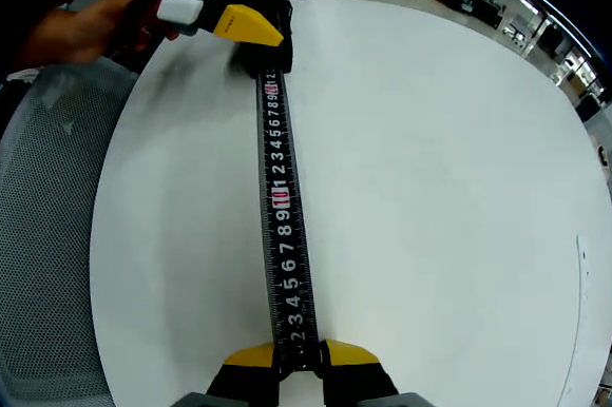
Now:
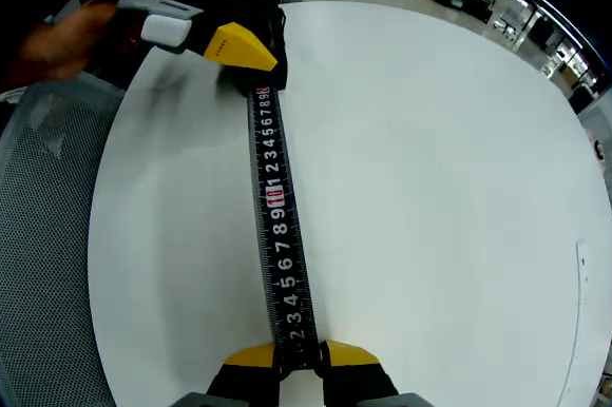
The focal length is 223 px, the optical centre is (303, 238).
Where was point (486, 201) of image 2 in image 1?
[488, 184]
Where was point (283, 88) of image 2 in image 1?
[288, 71]
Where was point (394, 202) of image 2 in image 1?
[395, 177]
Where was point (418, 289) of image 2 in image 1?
[419, 263]
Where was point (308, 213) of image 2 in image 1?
[311, 183]
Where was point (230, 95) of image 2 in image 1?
[239, 78]
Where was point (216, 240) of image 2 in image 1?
[220, 208]
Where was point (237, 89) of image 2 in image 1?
[247, 71]
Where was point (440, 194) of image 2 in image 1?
[441, 172]
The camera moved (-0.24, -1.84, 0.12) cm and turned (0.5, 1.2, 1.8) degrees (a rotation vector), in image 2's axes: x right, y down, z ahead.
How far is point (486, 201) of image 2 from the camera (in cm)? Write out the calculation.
In image 1: (488, 184)
Lens distortion: too large to triangulate
Estimated depth ≈ 13.6 cm
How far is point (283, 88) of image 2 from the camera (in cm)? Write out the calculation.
In image 1: (288, 71)
Lens distortion: too large to triangulate
Estimated depth ≈ 15.5 cm
